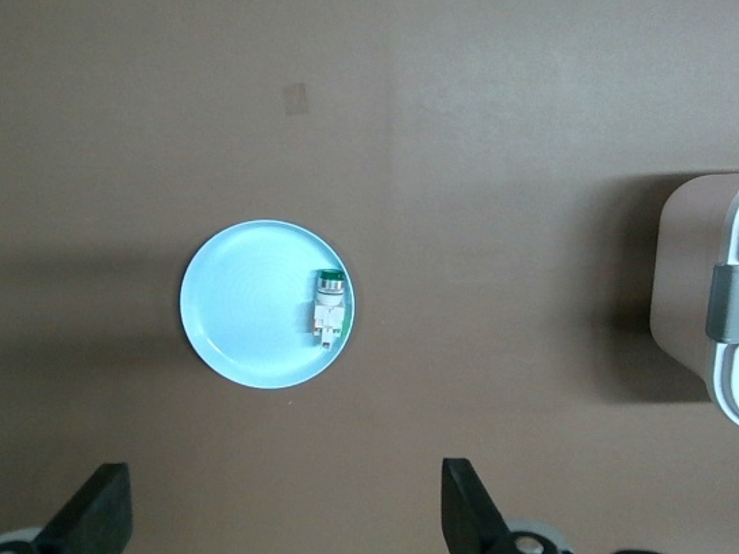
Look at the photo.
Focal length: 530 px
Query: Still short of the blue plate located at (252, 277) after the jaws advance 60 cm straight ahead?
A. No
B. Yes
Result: A
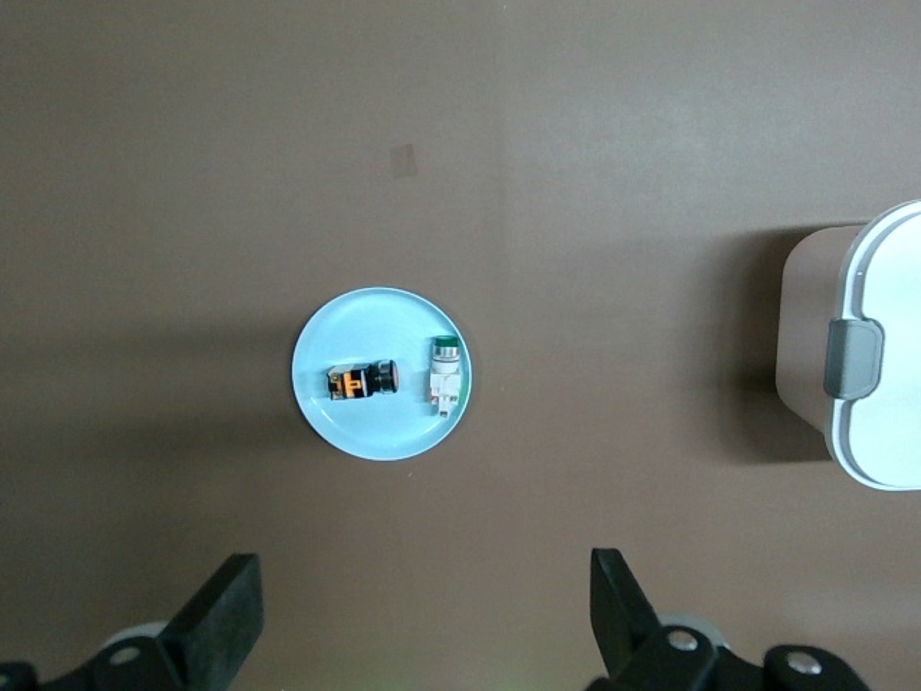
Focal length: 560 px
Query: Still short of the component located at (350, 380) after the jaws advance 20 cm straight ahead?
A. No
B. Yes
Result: B
